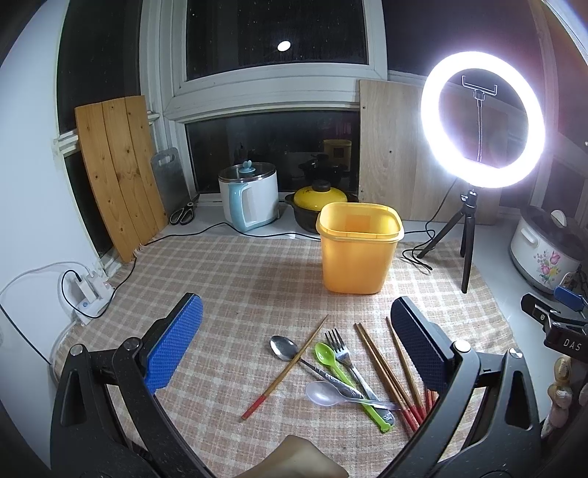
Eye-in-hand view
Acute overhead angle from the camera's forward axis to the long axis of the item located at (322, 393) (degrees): 63
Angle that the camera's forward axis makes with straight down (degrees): 57
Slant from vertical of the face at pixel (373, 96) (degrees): 7
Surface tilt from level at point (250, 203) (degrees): 90
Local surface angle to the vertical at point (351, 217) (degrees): 6
